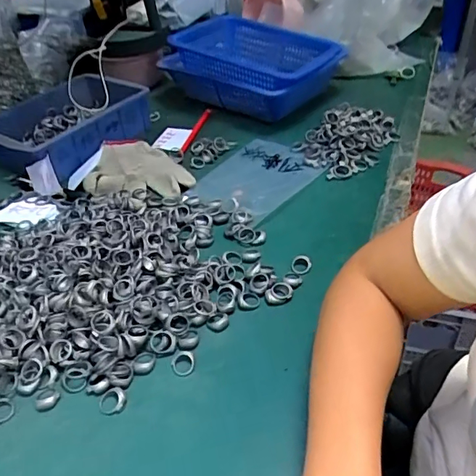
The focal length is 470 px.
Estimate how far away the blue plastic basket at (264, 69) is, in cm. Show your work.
Edges: (167, 41), (329, 82)
Real size ≈ 31.9 cm
Size in the image = √((329 − 167)² + (82 − 41)²) = 167 px
Depth = focal length × real size / size in the image = 470 × 31.9 / 167 = 89.8 cm
